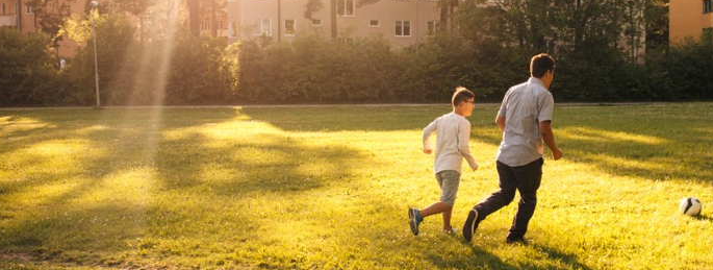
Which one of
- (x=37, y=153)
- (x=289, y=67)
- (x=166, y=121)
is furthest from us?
(x=289, y=67)

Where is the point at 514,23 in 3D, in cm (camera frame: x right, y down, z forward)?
(923, -650, 3837)

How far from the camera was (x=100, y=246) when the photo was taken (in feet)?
23.7

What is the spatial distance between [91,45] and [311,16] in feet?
64.9

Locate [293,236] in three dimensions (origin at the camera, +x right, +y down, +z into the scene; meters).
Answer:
(-0.71, 1.14, 7.46)

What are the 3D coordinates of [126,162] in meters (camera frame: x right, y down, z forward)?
(-4.77, 0.56, 13.75)

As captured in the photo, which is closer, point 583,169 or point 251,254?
point 251,254

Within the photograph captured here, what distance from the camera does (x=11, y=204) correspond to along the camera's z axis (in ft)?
31.1

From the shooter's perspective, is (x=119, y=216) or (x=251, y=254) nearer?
(x=251, y=254)

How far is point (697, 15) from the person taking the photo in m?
64.7

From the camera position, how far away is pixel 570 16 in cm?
3774

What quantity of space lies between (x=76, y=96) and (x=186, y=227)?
29407mm

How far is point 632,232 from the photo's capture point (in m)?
7.35

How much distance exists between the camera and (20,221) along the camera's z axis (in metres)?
8.41

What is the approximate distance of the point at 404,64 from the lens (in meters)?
36.8

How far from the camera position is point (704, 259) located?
6.24 metres

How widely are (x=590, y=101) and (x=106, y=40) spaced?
2684 centimetres

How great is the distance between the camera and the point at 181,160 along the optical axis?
1394cm

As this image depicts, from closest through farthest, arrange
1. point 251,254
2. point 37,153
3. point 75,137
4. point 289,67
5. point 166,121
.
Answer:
1. point 251,254
2. point 37,153
3. point 75,137
4. point 166,121
5. point 289,67

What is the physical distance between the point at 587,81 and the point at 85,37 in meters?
27.7

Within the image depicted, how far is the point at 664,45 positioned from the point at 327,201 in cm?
3797

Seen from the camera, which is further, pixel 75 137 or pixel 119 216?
pixel 75 137

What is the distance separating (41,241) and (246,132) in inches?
490
